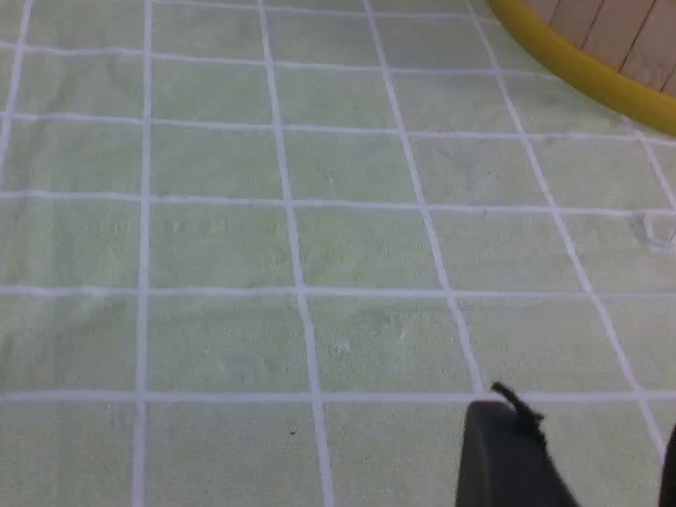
Taking 70 cm as the threshold, is the surface at (14, 39) beyond it from the camera?
nope
Taking 40 cm as the threshold, is the surface at (89, 210) beyond it from the camera?
nope
Taking 20 cm as the threshold, is the surface at (476, 86) beyond it from the camera?
yep
Taking 48 cm as the threshold, is the surface at (615, 472) beyond it from the camera?
nope
